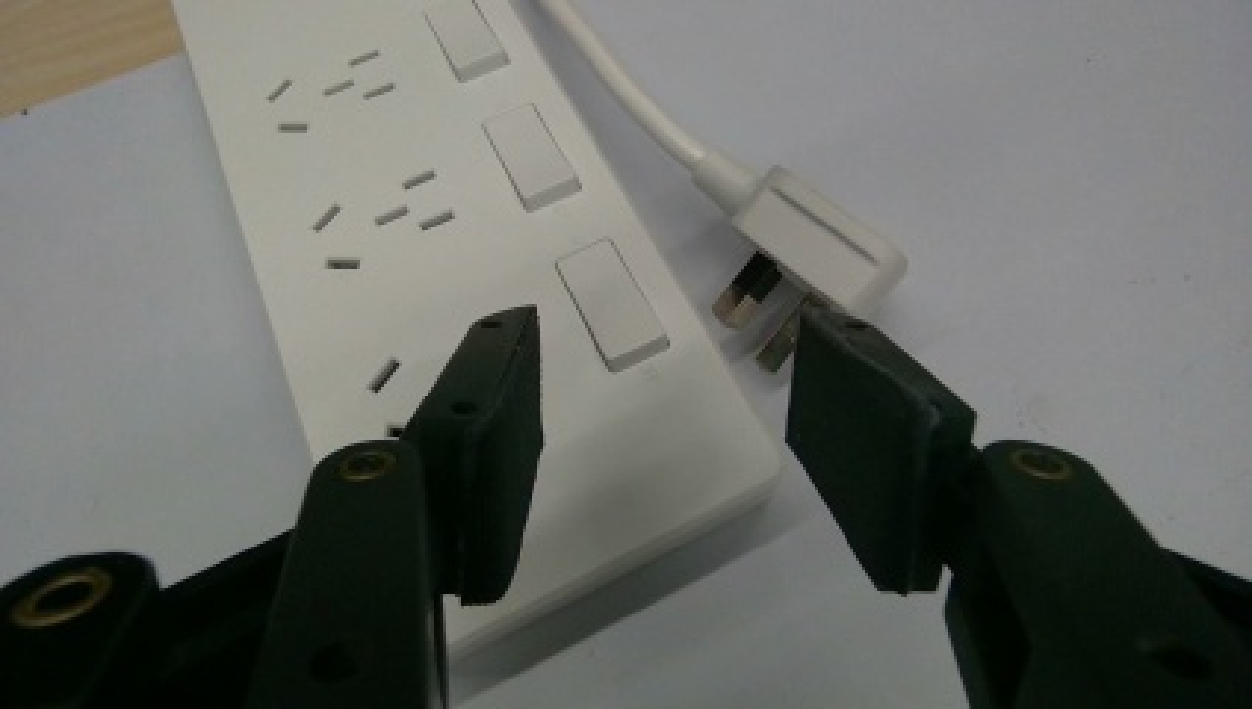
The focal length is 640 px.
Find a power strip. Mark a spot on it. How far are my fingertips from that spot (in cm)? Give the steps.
Where the fingertips would meet: at (683, 366), depth ~ 11.2 cm
Power strip: at (432, 205), depth ~ 15.1 cm
Ahead = object depth - fingertip depth = 15.1 - 11.2 = 3.9 cm
Right of the fingertips ~ -5.6 cm
Down from the fingertips ~ -3.7 cm
Straight-line distance = sqrt(ahead**2 + right**2 + down**2) = sqrt(3.9**2 + (-5.6)**2 + (-3.7)**2) = 7.8 cm
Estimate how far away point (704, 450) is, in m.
0.13
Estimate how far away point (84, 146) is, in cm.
19.4
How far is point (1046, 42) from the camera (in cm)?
19.1
